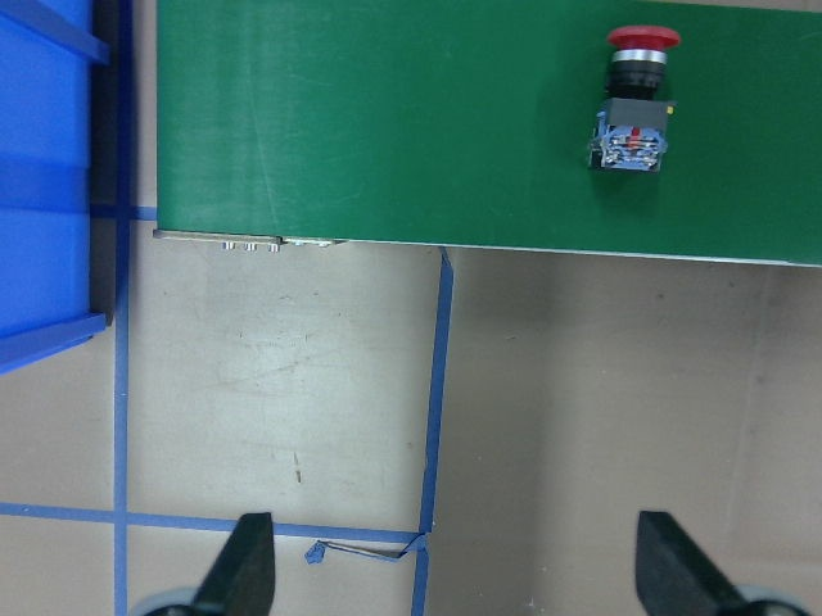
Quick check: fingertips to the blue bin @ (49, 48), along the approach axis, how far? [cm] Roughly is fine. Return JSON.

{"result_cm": 22}

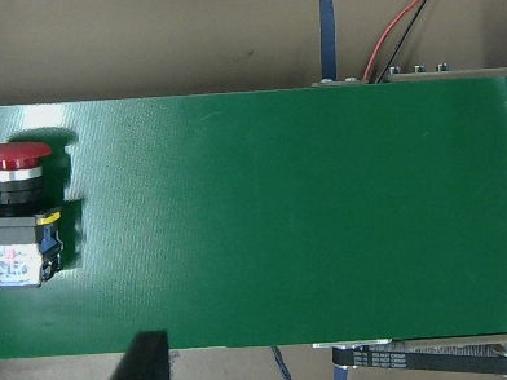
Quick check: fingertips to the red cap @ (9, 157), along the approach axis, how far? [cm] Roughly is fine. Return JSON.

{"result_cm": 18}

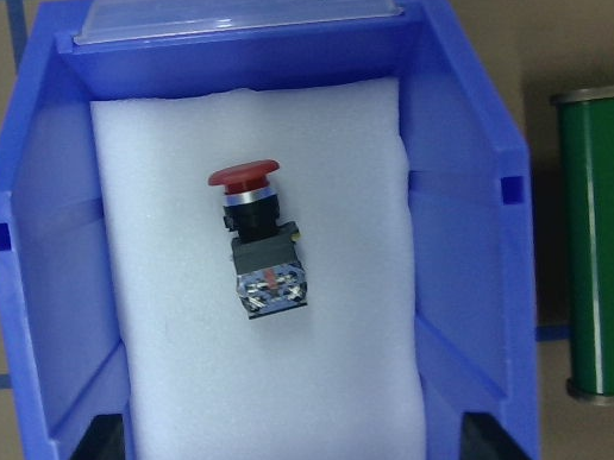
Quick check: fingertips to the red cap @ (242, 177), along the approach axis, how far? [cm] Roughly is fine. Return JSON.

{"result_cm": 12}

